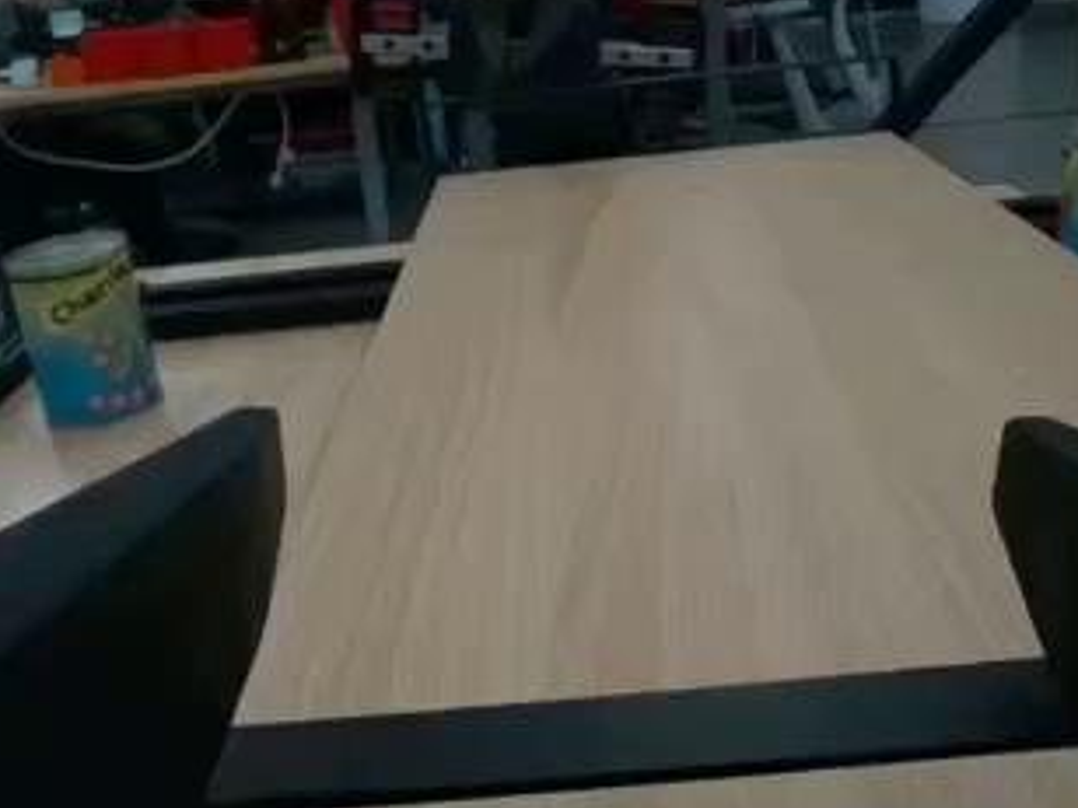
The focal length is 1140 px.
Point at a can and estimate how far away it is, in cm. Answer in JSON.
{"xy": [78, 306], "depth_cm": 63.2}
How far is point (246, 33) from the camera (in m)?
3.319
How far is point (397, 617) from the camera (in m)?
0.188
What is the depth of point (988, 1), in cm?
73.2
